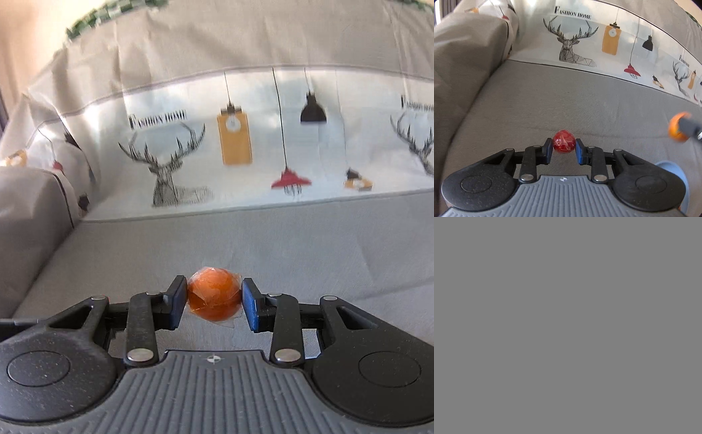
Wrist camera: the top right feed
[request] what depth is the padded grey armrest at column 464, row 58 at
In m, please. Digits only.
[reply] 0.138
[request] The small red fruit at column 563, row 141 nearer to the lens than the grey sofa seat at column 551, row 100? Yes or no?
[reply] Yes
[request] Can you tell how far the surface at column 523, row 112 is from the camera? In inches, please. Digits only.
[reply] 9.0
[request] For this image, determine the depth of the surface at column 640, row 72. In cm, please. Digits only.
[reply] 41.6
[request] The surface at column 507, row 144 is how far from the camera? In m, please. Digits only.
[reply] 0.185
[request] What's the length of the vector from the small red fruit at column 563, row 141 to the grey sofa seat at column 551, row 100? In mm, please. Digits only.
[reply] 137
